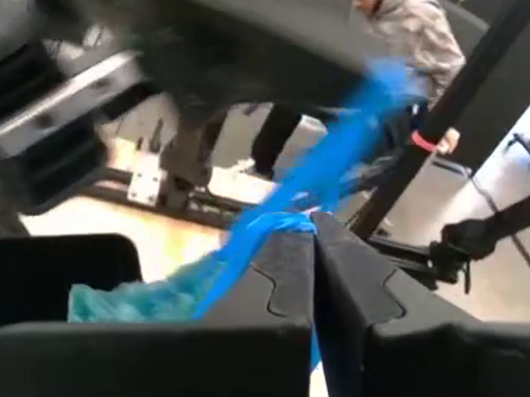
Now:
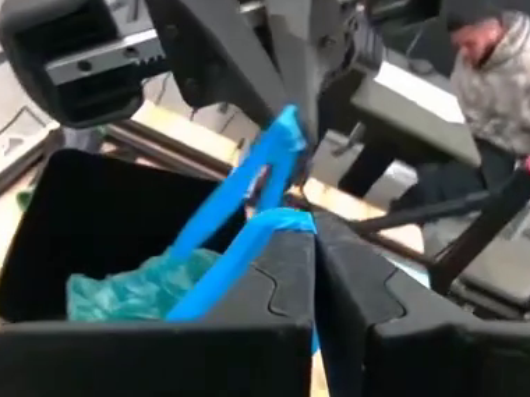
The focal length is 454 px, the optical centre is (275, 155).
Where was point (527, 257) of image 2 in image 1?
[433, 183]
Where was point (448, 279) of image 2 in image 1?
hidden
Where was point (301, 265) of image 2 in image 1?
on the gripper
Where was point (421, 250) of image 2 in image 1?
hidden
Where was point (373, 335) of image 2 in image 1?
on the gripper
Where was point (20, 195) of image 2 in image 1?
out of view
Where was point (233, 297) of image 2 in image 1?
on the gripper
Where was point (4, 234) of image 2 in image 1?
out of view
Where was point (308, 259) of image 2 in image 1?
on the gripper
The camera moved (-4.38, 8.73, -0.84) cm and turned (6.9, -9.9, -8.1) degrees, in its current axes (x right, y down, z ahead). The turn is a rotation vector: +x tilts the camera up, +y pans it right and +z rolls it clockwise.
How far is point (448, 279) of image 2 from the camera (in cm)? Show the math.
Same point in image 1: hidden, so can't triangulate
Estimated depth: about 84.4 cm
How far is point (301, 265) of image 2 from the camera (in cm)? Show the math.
Same point in image 1: it moves with the camera, so can't triangulate
Estimated depth: about 7.5 cm
